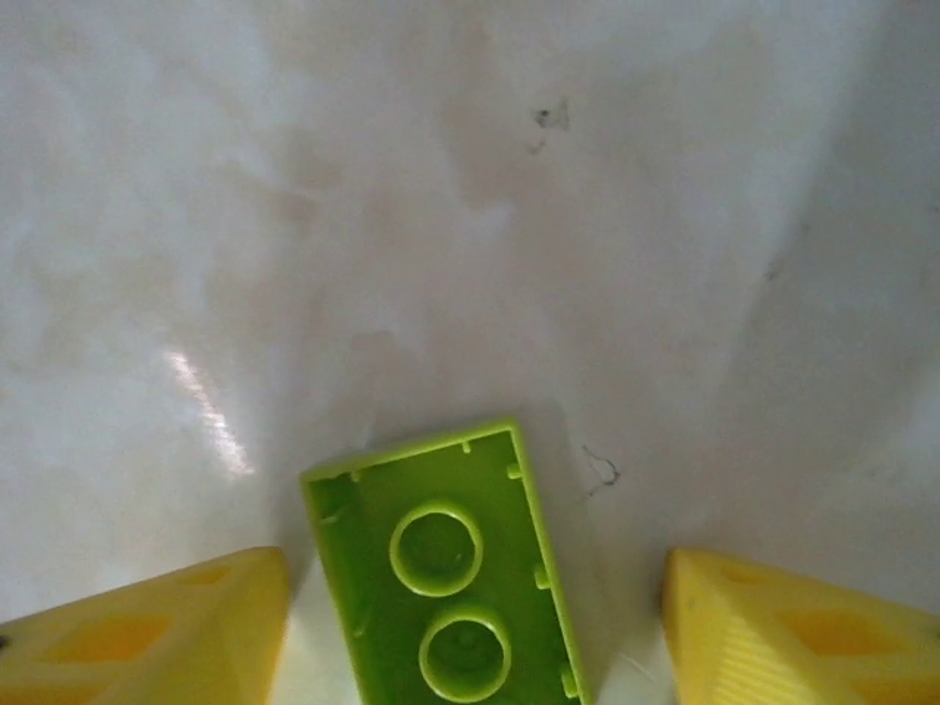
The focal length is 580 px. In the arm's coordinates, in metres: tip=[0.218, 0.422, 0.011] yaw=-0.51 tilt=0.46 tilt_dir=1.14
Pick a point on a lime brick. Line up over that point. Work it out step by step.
Lime brick: at (441, 586)
Going straight down, the gripper lands at: (474, 577)
Error right in the image ~ -0.005 m
Error up in the image ~ 0.003 m
Image right, in the arm's axes = (cos(yaw), sin(yaw)) = (cos(-0.51), sin(-0.51)) = (0.873, -0.488)
Image up, in the arm's axes = (-sin(yaw), cos(yaw)) = (0.488, 0.873)
Move = error right * image right + error up * image up = -0.005 * (0.873, -0.488) + 0.003 * (0.488, 0.873) = (-0.003, 0.005) m
New position = tip + move = (0.218, 0.422) + (-0.003, 0.005) = (0.215, 0.427) m
Distance to move = sqrt((-0.003)**2 + 0.005**2) = 0.006 m
Already lined up (within 0.02 m)? 0.006 < 0.02, so yes
